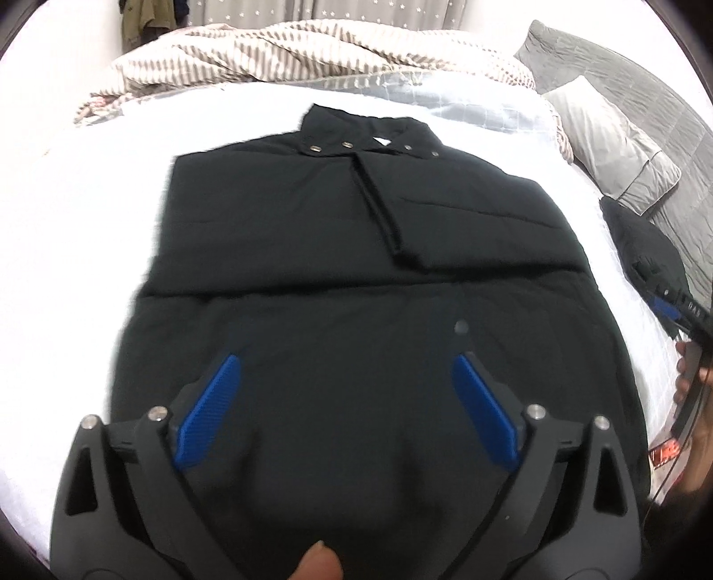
[request] What's farther from the viewpoint: the striped blanket at [311, 54] or the black jacket at [357, 250]?
[reply] striped blanket
[request] What's farther from the viewpoint: the spot at pixel [208, 467] or the spot at pixel [330, 76]?
[reply] spot at pixel [330, 76]
[request] What's farther from the viewpoint: the spot at pixel [201, 279] or the spot at pixel [452, 213]?
[reply] spot at pixel [452, 213]
[request] What's farther from the viewpoint: the spot at pixel [257, 75] or the spot at pixel [402, 239]?
[reply] spot at pixel [257, 75]
[request] Give me the depth of the spot at pixel [247, 77]. (in inches)
[reply] 22.3
[request] The black jacket at [357, 250] from the striped blanket at [311, 54], distance (inches)?
[reply] 24.9
